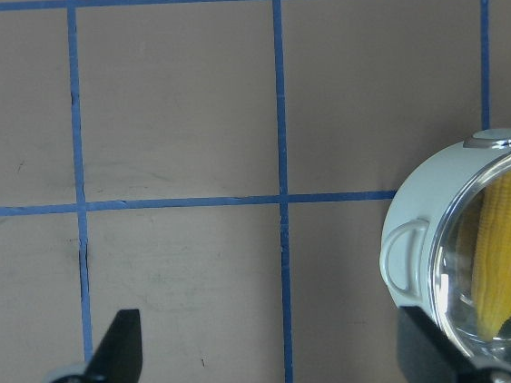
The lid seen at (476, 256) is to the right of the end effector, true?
Yes.
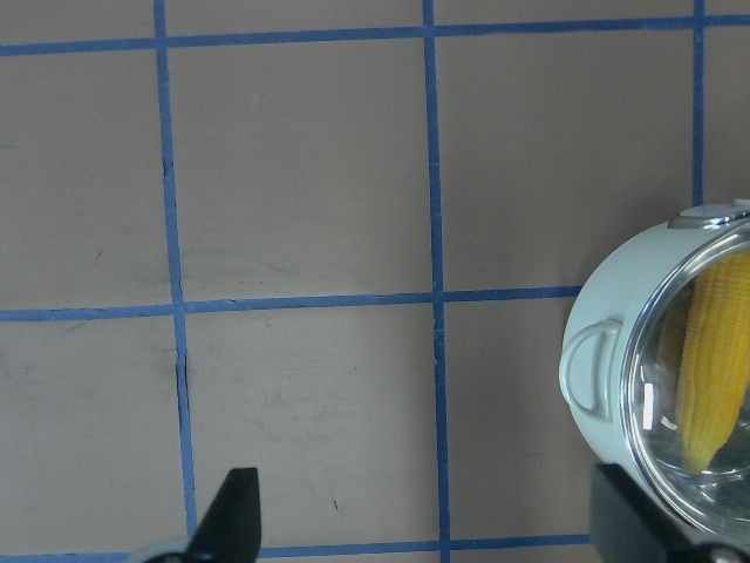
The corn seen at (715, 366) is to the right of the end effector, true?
Yes.
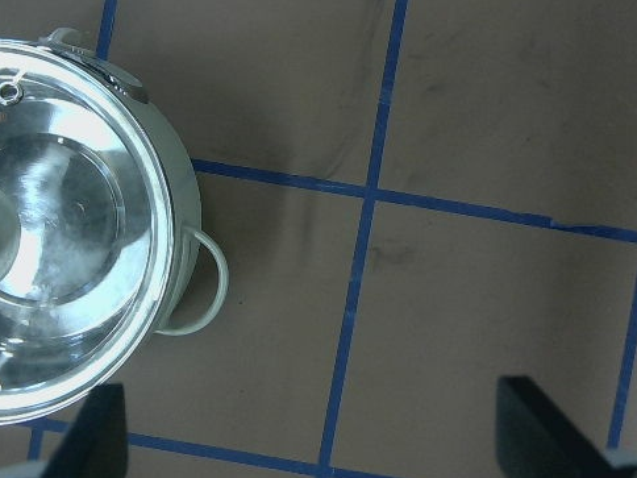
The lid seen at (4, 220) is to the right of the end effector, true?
No.
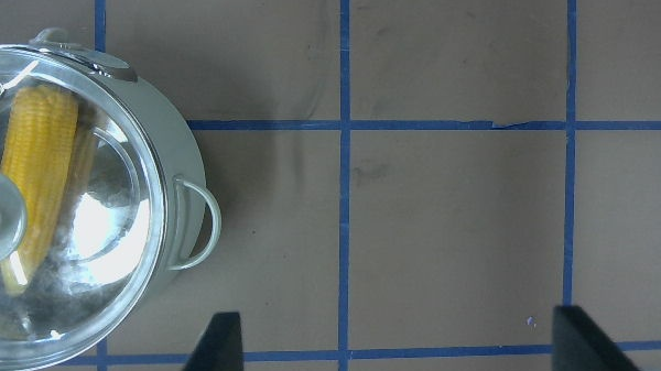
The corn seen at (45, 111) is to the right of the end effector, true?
No.
